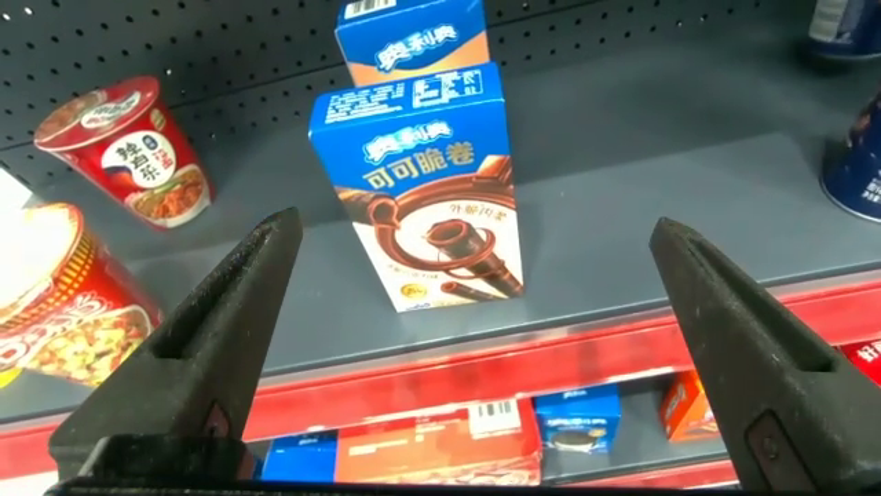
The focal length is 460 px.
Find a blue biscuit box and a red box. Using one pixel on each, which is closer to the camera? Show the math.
Blue biscuit box: at (408, 137), depth: about 19.9 cm
Red box: at (472, 445), depth: about 51.3 cm
Comparison: 19.9 < 51.3
Answer: blue biscuit box
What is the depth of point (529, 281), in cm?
30.9
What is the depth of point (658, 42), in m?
0.456
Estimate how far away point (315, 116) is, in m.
0.201
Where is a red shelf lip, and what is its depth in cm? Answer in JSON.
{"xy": [490, 369], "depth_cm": 28.9}
